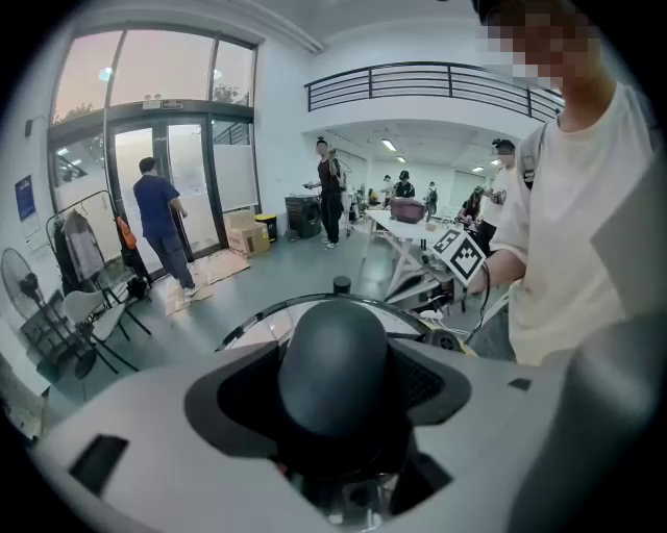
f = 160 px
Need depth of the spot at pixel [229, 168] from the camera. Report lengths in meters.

2.35 m

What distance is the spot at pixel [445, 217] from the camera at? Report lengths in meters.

5.68 m

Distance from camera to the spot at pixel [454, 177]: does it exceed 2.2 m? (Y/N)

Y

